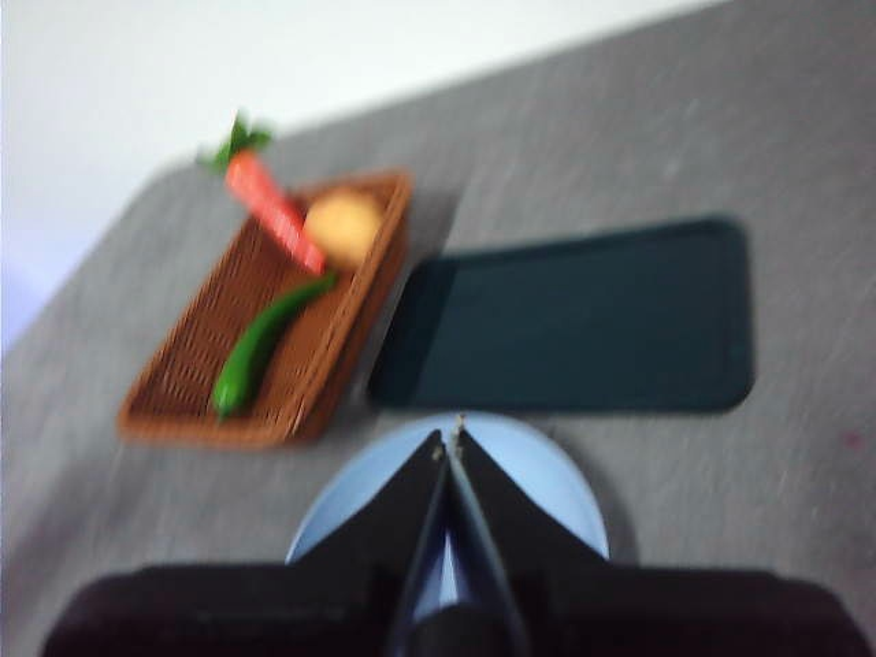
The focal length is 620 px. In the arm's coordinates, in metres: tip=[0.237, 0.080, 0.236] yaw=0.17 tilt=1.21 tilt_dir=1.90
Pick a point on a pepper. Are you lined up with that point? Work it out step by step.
Pepper: pixel (238, 382)
Going straight down, the gripper lands: below the image
Gap right in the image: about -0.251 m
Gap up in the image: about 0.245 m
Image right, in the arm's axes = (cos(yaw), sin(yaw)) = (cos(0.17), sin(0.17)) = (0.986, 0.169)
Image up, in the arm's axes = (-sin(yaw), cos(yaw)) = (-0.169, 0.986)
Move = gap right * image right + gap up * image up = -0.251 * (0.986, 0.169) + 0.245 * (-0.169, 0.986) = (-0.289, 0.199) m
Goal = tip + move = (0.237, 0.080) + (-0.289, 0.199) = (-0.052, 0.279) m
Distance to move = sqrt((-0.289)^2 + 0.199^2) = 0.351 m
Lined up (within 0.02 m)? 0.351 >= 0.02, so no
